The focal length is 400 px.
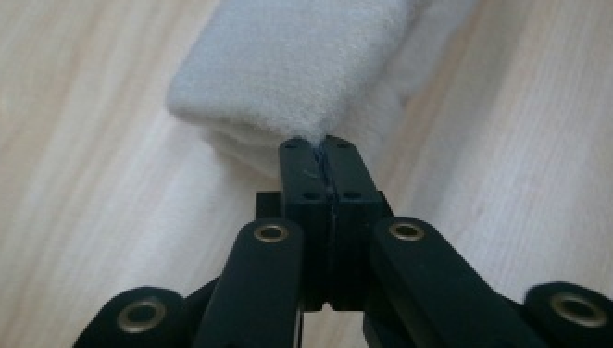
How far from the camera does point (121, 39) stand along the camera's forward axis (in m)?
0.20

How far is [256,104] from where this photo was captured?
12.9cm

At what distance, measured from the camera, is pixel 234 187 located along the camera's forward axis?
0.570ft

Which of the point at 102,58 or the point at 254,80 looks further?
the point at 102,58

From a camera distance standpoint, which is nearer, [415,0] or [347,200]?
[347,200]

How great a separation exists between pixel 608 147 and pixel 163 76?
0.20 m

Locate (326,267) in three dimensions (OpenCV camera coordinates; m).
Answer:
(0.004, 0.020, 0.087)

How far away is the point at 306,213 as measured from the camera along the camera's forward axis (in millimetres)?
84

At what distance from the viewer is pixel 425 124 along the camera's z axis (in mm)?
178

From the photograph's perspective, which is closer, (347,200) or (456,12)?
(347,200)

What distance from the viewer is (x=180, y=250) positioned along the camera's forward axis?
0.17m

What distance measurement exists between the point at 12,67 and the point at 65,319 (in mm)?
136

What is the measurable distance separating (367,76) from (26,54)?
0.18 metres

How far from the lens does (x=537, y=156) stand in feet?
0.56

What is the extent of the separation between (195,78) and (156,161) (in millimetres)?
54

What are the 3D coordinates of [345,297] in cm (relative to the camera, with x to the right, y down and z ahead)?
(0.8, 2.6, 8.6)

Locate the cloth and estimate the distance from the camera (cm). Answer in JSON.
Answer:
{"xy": [312, 76], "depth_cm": 13.1}

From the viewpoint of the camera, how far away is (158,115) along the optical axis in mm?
188
